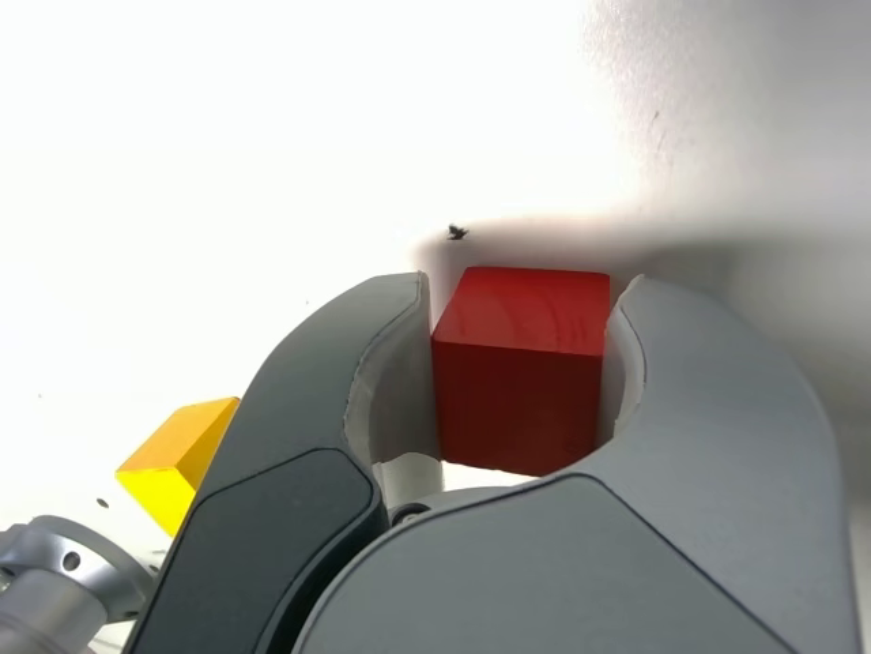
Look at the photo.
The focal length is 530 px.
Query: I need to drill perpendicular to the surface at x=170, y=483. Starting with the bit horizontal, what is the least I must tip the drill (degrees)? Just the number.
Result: 86
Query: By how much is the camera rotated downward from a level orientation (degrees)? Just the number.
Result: 52
